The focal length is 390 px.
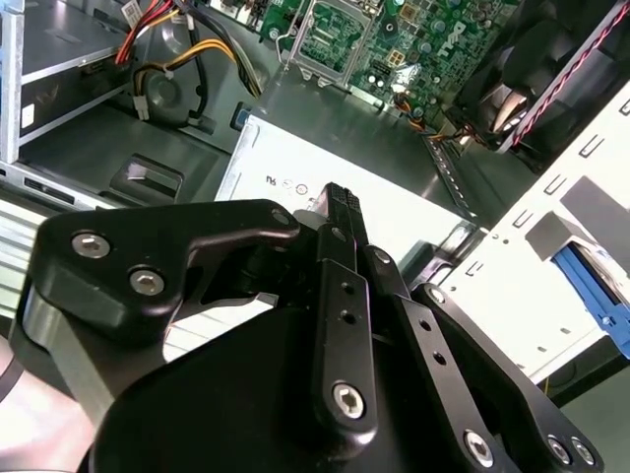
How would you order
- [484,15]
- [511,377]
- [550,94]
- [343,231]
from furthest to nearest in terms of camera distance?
[484,15] > [550,94] > [343,231] > [511,377]

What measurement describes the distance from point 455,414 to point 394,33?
288 mm

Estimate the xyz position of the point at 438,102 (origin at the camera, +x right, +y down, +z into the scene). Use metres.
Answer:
(0.102, -0.108, 0.317)

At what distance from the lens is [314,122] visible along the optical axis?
226mm

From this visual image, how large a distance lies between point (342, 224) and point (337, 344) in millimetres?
66

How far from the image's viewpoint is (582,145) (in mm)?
175

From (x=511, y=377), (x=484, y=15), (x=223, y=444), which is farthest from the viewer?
(x=484, y=15)

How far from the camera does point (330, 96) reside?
28.5cm

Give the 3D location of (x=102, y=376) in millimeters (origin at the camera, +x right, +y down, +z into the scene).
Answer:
(-34, 23, 62)

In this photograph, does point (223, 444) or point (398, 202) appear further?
point (398, 202)

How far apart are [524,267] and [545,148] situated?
0.928 ft

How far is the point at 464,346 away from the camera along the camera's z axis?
0.333 feet

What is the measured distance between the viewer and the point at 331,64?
301 mm

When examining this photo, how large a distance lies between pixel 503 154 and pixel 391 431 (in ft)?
0.738

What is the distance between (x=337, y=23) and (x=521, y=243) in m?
0.292

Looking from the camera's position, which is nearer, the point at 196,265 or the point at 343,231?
the point at 196,265

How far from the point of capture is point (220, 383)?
0.214 ft

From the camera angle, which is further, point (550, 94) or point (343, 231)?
point (550, 94)

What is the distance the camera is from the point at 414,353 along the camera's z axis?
83 mm

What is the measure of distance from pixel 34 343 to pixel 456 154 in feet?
0.977

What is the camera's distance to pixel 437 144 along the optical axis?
0.325 m

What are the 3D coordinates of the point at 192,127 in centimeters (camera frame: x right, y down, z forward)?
(-10.9, -9.6, 34.9)

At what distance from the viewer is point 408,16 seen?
11.14 inches
